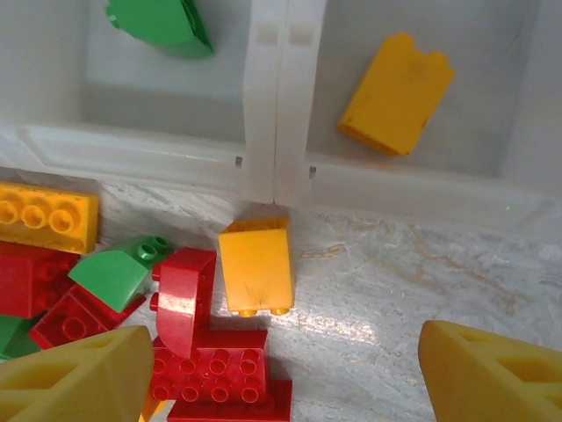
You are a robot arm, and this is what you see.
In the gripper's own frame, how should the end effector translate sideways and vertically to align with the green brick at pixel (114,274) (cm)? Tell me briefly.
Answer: It's 8.2 cm to the left and 2.6 cm down.
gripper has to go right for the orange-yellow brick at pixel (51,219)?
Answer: No.
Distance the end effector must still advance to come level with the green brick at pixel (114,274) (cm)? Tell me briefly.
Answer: Estimated 6.7 cm.
